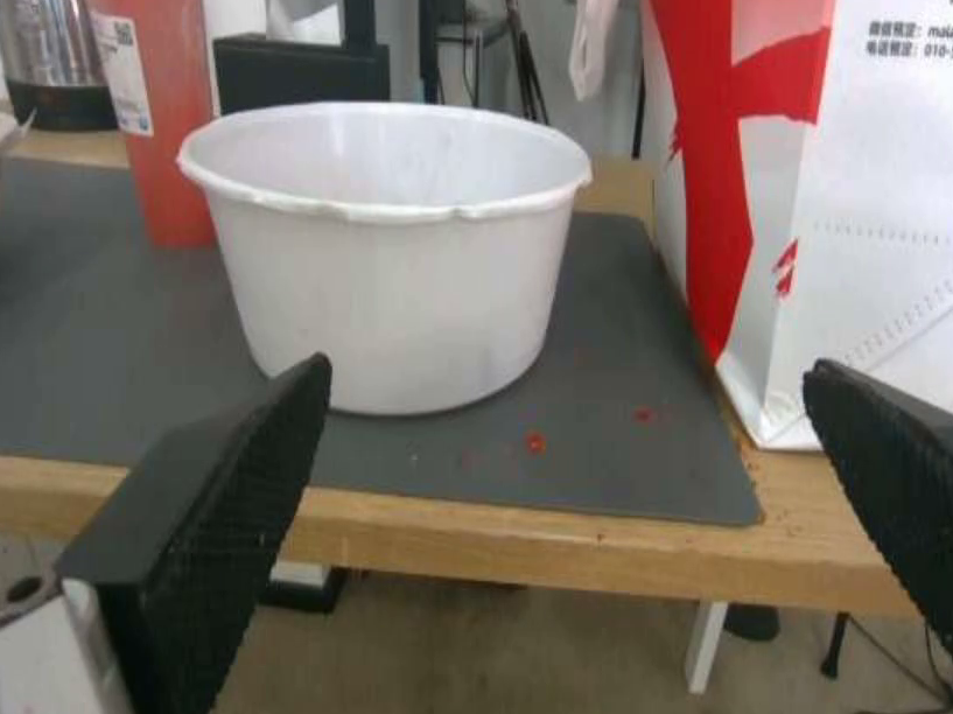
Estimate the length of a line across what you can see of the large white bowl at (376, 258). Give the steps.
Actual span ≈ 17.5 cm
Opposite edges: (223, 255), (559, 262)
Span in pixels = √((559 − 223)² + (262 − 255)²) = 336 px
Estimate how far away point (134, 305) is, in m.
0.38
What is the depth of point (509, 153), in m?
0.43
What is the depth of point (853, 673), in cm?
126.9
